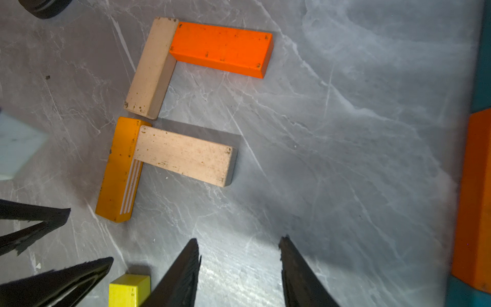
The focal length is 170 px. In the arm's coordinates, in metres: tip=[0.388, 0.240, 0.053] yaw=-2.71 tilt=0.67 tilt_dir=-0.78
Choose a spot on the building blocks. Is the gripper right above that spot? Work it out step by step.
Building blocks: pixel (182, 155)
Where the gripper would land: (254, 229)
Offset right in the picture ≈ -0.055 m
Offset up in the picture ≈ 0.053 m
Picture right, in the arm's axes = (cos(yaw), sin(yaw)) = (cos(-2.71), sin(-2.71)) = (-0.908, -0.418)
Picture up, in the arm's axes = (-sin(yaw), cos(yaw)) = (0.418, -0.908)
Move = offset right × picture right + offset up × picture up = -0.055 × (-0.908, -0.418) + 0.053 × (0.418, -0.908) = (0.072, -0.025) m
Goal = tip + move = (0.388, 0.240) + (0.072, -0.025) = (0.460, 0.215) m
Length of the move = √(0.072² + (-0.025)²) = 0.076 m
Lined up (within 0.02 m)? 0.076 ≥ 0.02, so no
